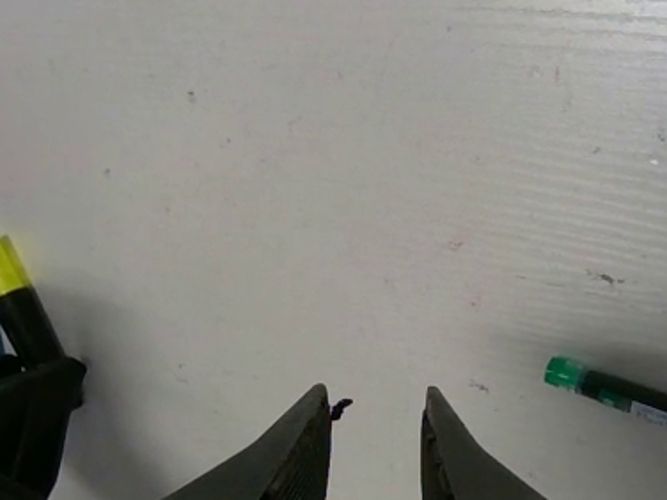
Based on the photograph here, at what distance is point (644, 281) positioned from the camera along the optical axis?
7.79 inches

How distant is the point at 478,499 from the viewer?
0.083 m

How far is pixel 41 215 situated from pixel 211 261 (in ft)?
0.401

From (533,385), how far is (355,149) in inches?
4.05

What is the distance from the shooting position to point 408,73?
0.761 feet

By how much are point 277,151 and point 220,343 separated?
96mm

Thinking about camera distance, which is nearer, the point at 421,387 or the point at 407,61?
the point at 407,61

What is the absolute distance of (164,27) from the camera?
0.965 ft

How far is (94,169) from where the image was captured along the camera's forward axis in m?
0.343

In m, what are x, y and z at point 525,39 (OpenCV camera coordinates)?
(0.057, -0.061, 0.206)

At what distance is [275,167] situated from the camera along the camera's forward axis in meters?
0.275

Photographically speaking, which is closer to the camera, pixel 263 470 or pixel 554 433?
pixel 263 470

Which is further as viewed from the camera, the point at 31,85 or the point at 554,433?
the point at 31,85

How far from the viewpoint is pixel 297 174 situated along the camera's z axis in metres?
0.269

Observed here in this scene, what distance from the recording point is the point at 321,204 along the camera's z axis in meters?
0.265

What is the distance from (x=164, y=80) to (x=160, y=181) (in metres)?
0.043

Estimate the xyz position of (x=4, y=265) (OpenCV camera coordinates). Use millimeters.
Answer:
(-179, 9, 400)

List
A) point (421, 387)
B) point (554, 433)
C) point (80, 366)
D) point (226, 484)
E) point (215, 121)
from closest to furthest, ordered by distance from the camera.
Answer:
point (226, 484) < point (554, 433) < point (421, 387) < point (215, 121) < point (80, 366)

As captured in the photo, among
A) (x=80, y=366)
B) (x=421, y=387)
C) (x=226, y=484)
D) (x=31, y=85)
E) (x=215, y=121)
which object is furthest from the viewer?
(x=80, y=366)

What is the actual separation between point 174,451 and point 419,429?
15.5 centimetres

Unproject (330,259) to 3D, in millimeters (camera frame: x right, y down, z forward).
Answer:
(-1, 4, 269)

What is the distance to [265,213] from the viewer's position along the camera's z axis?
28.4 centimetres

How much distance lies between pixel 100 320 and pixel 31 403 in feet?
0.172
